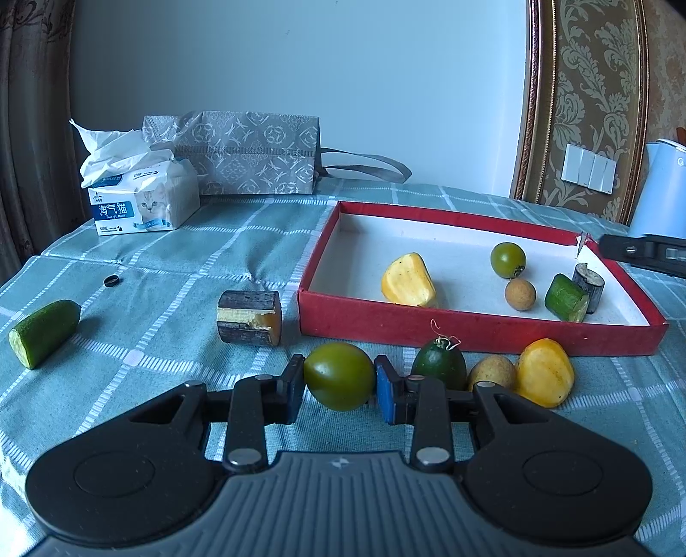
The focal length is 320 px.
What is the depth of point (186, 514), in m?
0.04
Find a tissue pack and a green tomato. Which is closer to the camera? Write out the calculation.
Tissue pack: pixel (144, 202), depth ≈ 32.2 cm
Green tomato: pixel (340, 377), depth ≈ 13.0 cm
Depths: 13.0 < 32.2
Closer: green tomato
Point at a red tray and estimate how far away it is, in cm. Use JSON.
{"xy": [472, 331], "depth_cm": 18.5}
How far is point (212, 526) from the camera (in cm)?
4.0
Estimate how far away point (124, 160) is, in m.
0.31
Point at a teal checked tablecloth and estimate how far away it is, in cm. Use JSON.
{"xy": [172, 256], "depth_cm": 29.2}
